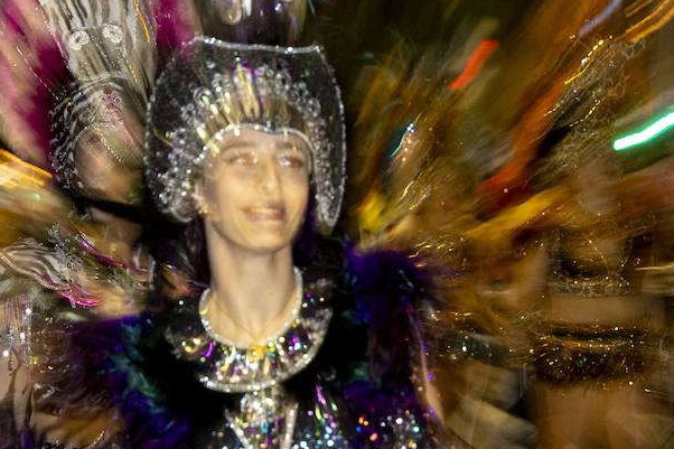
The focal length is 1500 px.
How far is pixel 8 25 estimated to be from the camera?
491 centimetres

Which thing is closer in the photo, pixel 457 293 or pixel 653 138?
pixel 457 293

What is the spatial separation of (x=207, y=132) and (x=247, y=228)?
22cm

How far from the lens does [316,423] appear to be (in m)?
2.99

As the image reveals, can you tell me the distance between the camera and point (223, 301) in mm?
3187

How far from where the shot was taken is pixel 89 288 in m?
4.11

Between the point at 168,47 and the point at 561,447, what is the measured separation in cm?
526

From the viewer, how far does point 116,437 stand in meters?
3.06

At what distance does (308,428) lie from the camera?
118 inches

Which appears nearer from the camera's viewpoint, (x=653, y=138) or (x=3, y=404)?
(x=3, y=404)

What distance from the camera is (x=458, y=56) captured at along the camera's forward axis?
42.6ft

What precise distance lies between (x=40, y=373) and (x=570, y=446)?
16.5ft

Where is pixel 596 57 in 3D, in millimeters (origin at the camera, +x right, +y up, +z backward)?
(1500, 962, -8868)

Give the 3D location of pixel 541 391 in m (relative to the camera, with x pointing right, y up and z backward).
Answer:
(1.10, -0.90, -8.10)

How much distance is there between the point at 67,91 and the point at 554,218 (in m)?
3.92

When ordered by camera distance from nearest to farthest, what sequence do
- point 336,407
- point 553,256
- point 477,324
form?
point 336,407, point 477,324, point 553,256

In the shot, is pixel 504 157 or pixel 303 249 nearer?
pixel 303 249

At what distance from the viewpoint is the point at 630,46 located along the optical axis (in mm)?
9142

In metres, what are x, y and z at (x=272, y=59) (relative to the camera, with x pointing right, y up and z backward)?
(-0.13, 0.34, -3.11)

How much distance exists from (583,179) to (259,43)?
199 inches

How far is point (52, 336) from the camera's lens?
3517 millimetres

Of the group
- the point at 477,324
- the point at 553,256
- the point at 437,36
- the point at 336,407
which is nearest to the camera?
the point at 336,407

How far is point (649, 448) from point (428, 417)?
5306 mm
